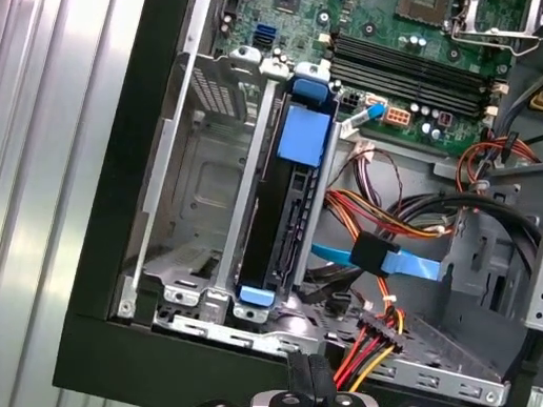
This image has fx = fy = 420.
- Which one is closer to the lens, the spot at pixel (319,68) or the spot at pixel (102,61), in this image?
- It's the spot at pixel (319,68).
- Determine the distance from the spot at pixel (246,26) to the spot at pixel (42,404).
- roughly 0.367 m
- Is the spot at pixel (280,179) farther from the camera than the spot at pixel (426,90)?
- No
- From the viewpoint of this shot, is the spot at pixel (42,404) under 0.2 m away?
- No
- If you stretched a string from the spot at pixel (102,61) straight to the spot at pixel (319,68), how long would it be?
- Looks like 0.235 m.
